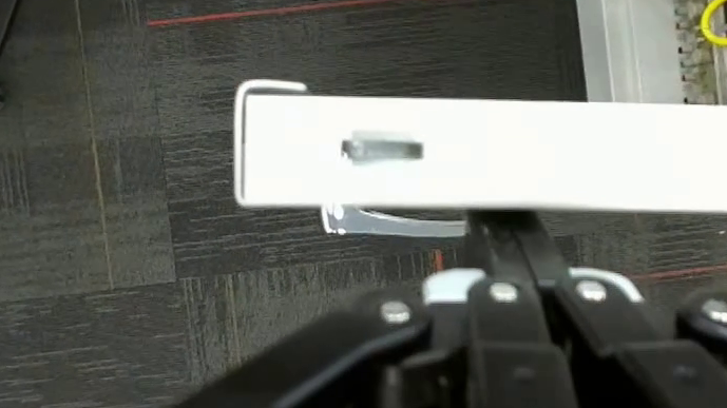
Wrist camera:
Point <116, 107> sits 121.7 cm from the camera.
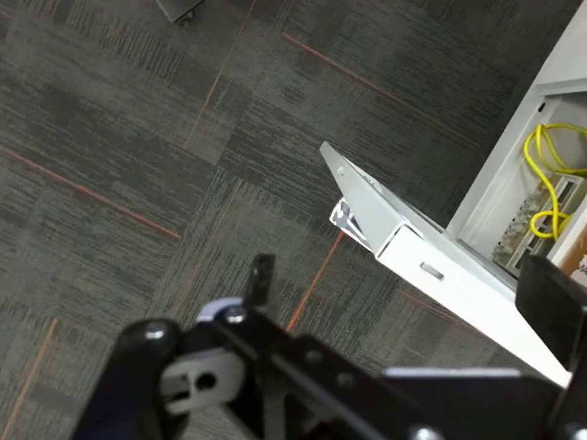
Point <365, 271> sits 139.5 cm from the camera.
